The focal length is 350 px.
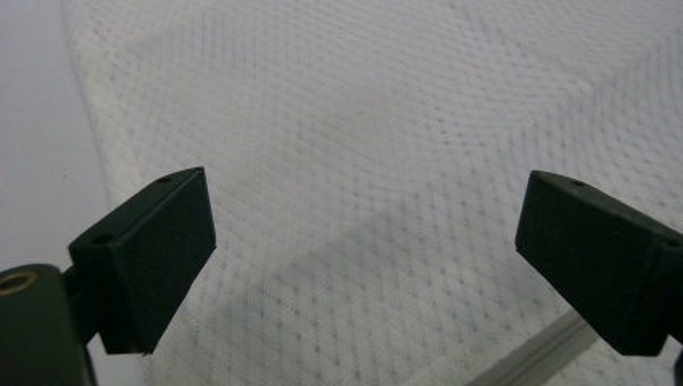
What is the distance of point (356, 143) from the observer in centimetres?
16.3

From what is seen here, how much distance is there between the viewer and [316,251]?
14.1 centimetres

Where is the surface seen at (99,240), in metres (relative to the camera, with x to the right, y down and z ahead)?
(-0.044, 0.009, 0.063)

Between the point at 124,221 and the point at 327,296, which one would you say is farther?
the point at 327,296

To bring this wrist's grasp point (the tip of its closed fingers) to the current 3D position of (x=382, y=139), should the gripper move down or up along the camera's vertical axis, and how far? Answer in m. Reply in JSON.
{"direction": "up", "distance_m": 0.032}

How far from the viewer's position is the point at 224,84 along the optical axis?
0.182m

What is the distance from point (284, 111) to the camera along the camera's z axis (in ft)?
0.568

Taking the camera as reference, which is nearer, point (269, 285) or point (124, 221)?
point (124, 221)

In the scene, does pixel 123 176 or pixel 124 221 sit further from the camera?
pixel 123 176

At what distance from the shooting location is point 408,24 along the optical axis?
19.5 cm

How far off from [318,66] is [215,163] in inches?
2.92

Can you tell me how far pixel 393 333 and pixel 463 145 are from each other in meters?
0.090

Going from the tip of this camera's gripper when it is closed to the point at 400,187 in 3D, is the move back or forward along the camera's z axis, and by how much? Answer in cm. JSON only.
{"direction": "forward", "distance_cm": 3.9}

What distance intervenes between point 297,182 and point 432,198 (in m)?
0.059

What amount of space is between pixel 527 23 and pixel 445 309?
165 millimetres

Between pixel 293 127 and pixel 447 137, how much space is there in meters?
0.073

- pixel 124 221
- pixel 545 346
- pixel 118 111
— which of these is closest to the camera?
pixel 124 221

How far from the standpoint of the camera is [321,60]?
186mm

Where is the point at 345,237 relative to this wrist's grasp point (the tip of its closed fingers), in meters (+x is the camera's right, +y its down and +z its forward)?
(-0.008, 0.012, 0.030)

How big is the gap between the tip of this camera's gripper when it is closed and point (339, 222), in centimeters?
3.5

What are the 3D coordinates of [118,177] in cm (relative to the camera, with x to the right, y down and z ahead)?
(-10.4, -0.7, 16.2)

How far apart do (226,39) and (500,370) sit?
0.206 m

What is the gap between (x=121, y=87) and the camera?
0.607ft

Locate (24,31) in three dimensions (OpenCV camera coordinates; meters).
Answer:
(-0.190, -0.098, 0.210)

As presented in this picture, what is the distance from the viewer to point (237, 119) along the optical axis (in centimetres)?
17.2

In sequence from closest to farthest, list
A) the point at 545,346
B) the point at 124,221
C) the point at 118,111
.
1. the point at 124,221
2. the point at 545,346
3. the point at 118,111

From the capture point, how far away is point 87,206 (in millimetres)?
155
